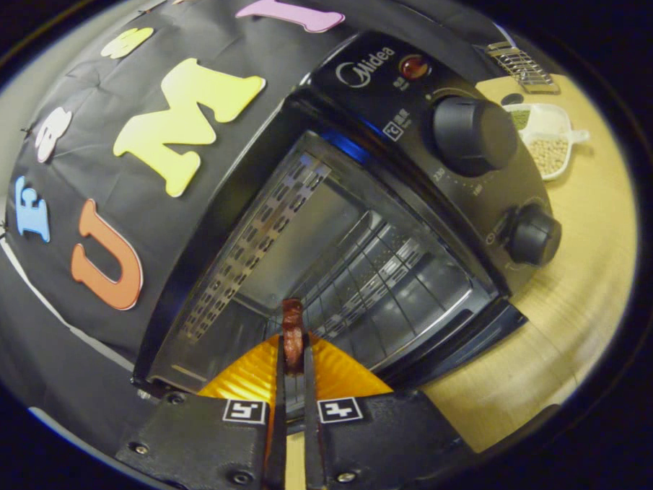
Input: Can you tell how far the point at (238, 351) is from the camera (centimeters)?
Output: 23.5 centimeters, roughly.
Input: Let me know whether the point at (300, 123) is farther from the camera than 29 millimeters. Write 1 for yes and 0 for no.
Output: 1
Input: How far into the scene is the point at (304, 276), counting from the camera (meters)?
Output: I'd say 0.325 meters.
